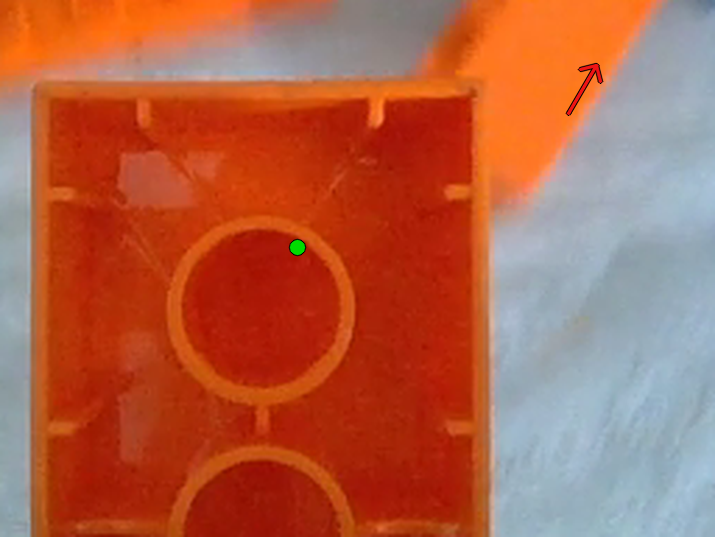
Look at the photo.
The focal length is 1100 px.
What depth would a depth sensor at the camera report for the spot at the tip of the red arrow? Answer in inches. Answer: Approx. 6.7 inches.
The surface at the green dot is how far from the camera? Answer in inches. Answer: Approx. 3.0 inches.
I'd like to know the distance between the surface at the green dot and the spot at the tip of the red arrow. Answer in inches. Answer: Approx. 4.2 inches.
